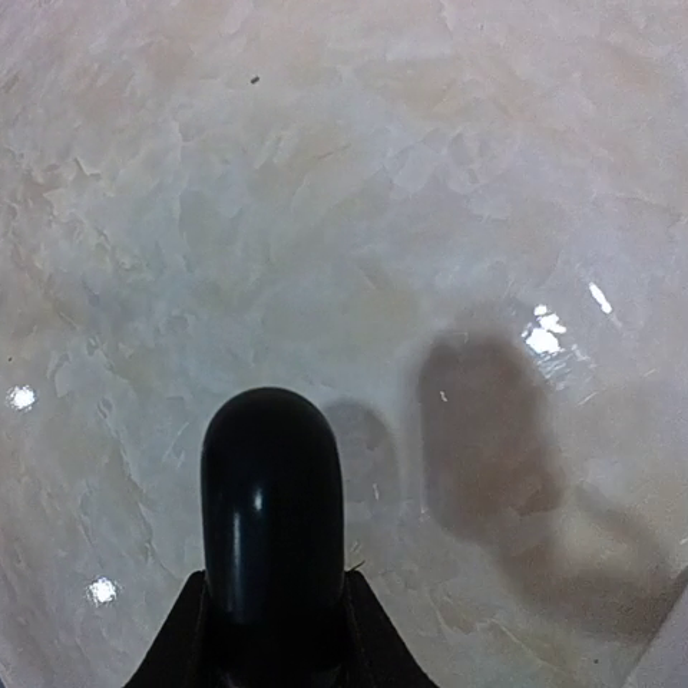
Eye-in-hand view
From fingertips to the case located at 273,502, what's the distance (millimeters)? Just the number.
37

